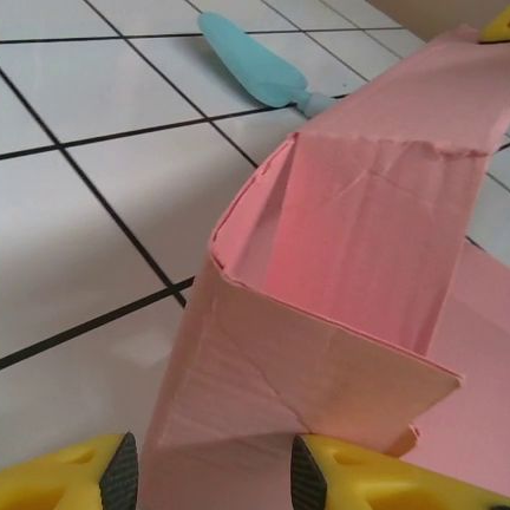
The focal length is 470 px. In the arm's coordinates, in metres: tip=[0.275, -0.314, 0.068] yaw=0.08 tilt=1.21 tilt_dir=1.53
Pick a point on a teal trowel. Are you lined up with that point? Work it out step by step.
Teal trowel: pixel (269, 77)
Going straight down, the gripper lands at: (214, 456)
Gap right in the image ≈ 0.055 m
Gap up in the image ≈ 0.294 m
Image right, in the arm's axes = (cos(yaw), sin(yaw)) = (cos(0.08), sin(0.08)) = (0.997, 0.080)
Image up, in the arm's axes = (-sin(yaw), cos(yaw)) = (-0.080, 0.997)
Move = gap right × image right + gap up × image up = 0.055 × (0.997, 0.080) + 0.294 × (-0.080, 0.997) = (0.031, 0.298) m
Goal = tip + move = (0.275, -0.314) + (0.031, 0.298) = (0.306, -0.016) m
Distance to move = √(0.031² + 0.298²) = 0.300 m
Lined up (within 0.02 m)? 0.300 ≥ 0.02, so no
